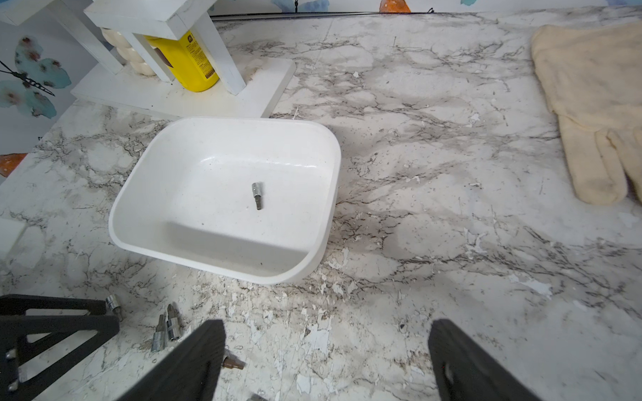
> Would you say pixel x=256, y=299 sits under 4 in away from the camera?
No.
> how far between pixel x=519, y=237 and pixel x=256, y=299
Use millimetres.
~270 mm.
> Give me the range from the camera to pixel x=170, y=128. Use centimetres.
~30.0 cm.
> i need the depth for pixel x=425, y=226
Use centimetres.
~25.3 cm.
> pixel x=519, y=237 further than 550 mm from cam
No.
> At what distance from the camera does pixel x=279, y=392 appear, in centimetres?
~21.6 cm.
